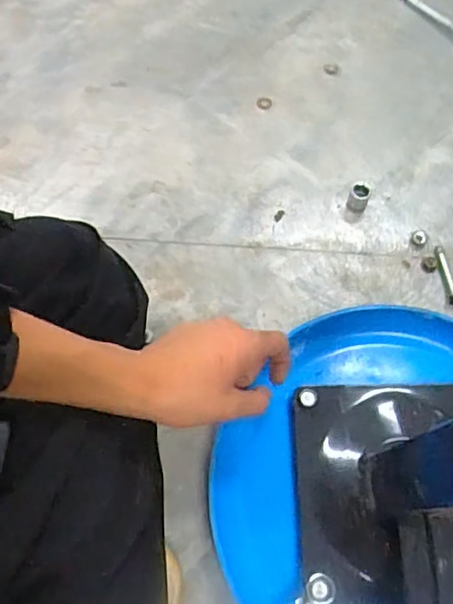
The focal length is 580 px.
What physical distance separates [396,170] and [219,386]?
1.102 ft

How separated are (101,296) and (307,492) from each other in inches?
8.84

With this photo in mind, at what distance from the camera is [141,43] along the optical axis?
0.66 metres

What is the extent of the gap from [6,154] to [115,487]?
0.39m

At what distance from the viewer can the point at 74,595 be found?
33.3cm

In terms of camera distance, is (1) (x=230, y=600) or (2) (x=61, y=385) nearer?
(2) (x=61, y=385)

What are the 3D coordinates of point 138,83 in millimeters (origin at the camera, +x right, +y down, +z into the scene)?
(-95, -239, 634)

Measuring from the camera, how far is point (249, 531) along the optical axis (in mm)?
454

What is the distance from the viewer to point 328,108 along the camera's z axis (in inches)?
24.34

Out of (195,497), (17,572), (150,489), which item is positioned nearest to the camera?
(17,572)

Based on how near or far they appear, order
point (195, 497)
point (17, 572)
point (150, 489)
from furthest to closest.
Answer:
point (195, 497) > point (150, 489) > point (17, 572)

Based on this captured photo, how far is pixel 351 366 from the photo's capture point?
0.50 metres

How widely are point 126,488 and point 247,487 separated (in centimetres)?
12.2

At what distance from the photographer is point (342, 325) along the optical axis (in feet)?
1.64

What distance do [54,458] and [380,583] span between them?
0.841 ft

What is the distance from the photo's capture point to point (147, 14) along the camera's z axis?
2.224 ft

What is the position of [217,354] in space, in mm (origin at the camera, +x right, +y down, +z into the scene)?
(-6, 35, 385)

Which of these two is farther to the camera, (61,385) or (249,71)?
(249,71)

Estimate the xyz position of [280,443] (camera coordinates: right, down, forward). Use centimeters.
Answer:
(4.5, 11.6, 47.1)

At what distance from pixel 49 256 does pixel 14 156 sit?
25.2cm

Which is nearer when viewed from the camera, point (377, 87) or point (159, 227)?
point (159, 227)

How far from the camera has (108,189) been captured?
579 millimetres

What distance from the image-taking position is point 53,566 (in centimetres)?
33.0
